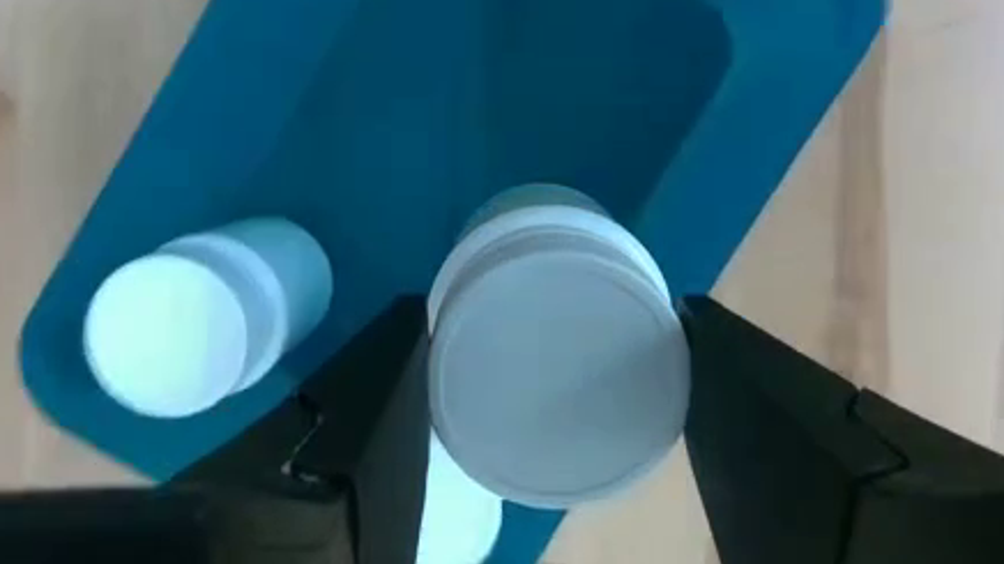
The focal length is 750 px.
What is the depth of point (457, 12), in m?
0.223
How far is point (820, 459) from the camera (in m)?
0.069
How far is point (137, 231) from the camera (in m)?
0.179
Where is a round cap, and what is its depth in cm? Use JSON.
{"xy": [166, 321], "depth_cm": 15.8}
